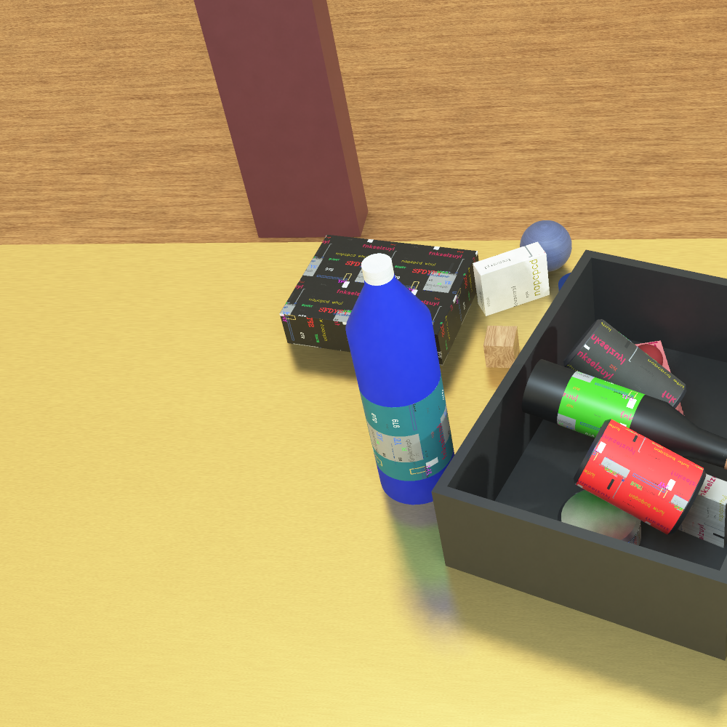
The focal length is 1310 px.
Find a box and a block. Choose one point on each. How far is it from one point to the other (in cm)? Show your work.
Box: at (511, 278), depth ≈ 163.5 cm
Block: at (501, 346), depth ≈ 156.6 cm
Offset across the image ≈ 8.8 cm
Depth offset = 163.5 − 156.6 = 6.9 cm
Straight-line distance = √(offset across the image² + depth offset²) = √(8.8² + 6.9²) = 11.2 cm
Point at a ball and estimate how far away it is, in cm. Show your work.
Position in the image: (549, 242)
Edge pixels: (530, 226), (567, 259)
Size in the image = √((567 − 530)² + (259 − 226)²) = 50 px
Real size ≈ 6.4 cm
Distance = focal length × real size / size in the image = 1310 × 6.4 / 50 = 167.7 cm
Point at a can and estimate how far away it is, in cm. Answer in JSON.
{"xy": [623, 364], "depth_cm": 139.5}
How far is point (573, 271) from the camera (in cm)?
151.4
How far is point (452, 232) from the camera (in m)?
3.195
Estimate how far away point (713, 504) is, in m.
1.305
